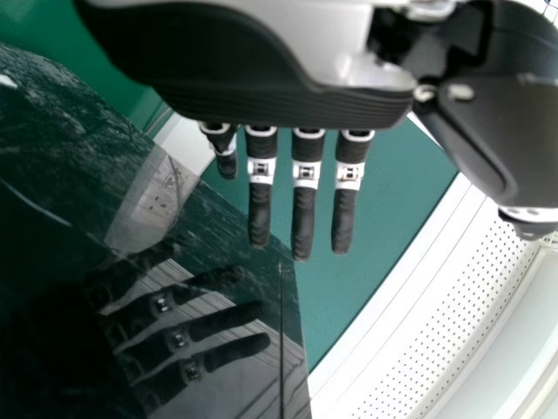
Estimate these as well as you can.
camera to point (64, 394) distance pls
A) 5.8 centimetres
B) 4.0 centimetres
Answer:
A) 5.8 centimetres
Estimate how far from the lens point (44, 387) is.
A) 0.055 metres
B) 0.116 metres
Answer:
A) 0.055 metres
